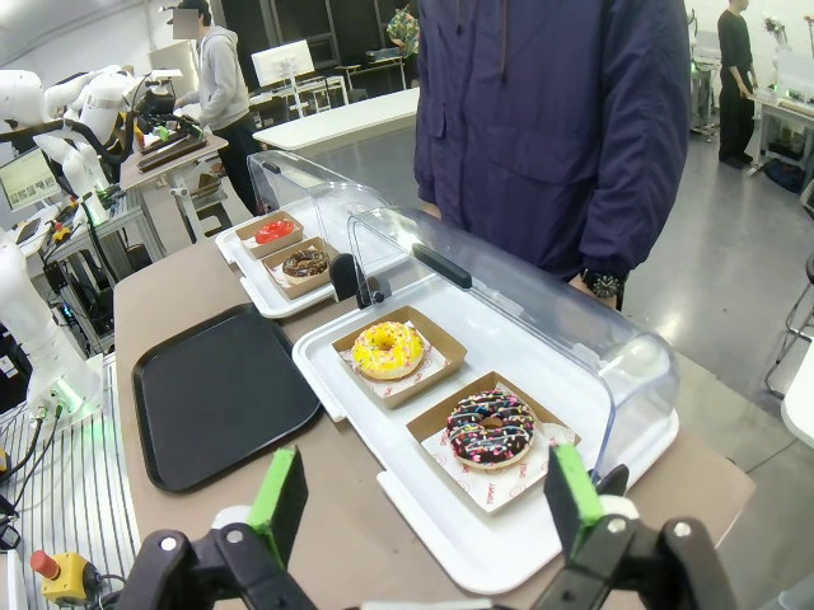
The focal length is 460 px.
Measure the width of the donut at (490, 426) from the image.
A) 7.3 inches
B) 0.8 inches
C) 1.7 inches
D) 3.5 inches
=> D) 3.5 inches
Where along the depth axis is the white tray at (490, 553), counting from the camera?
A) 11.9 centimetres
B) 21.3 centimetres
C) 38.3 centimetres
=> C) 38.3 centimetres
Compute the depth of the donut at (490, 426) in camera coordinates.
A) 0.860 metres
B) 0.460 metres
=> B) 0.460 metres
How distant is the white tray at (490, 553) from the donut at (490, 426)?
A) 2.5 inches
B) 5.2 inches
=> B) 5.2 inches
